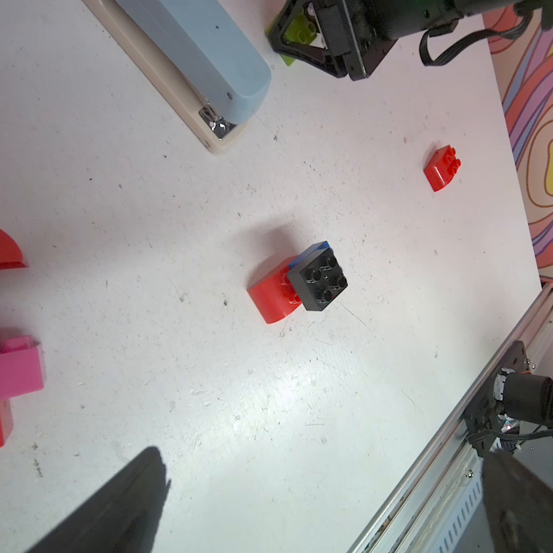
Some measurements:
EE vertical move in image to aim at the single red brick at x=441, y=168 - Up.
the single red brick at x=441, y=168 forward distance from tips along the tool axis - 365 mm.
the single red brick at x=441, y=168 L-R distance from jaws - Right by 156 mm.
